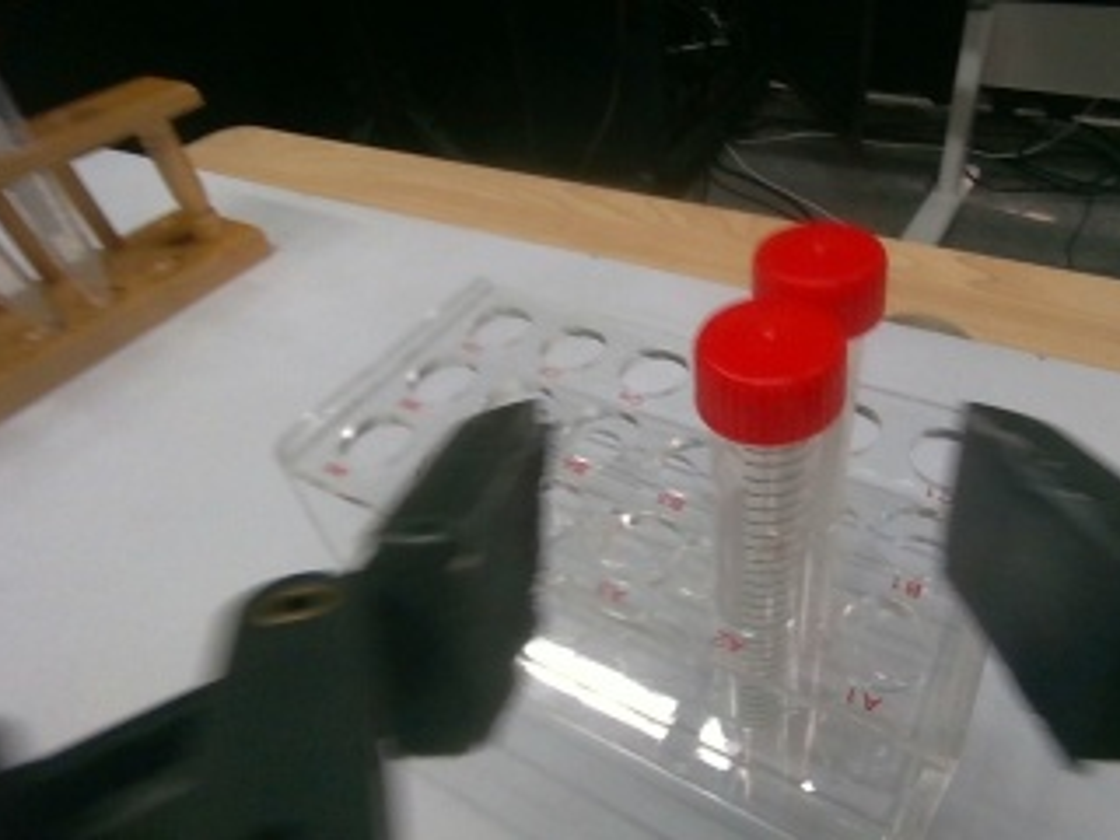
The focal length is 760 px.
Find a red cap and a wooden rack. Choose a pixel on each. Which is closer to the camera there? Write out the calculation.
Red cap: at (771, 341), depth ≈ 10.2 cm
Wooden rack: at (169, 260), depth ≈ 36.5 cm
Depths: 10.2 < 36.5
Closer: red cap
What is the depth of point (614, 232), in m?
0.42
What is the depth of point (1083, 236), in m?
1.46
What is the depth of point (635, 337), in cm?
19.9
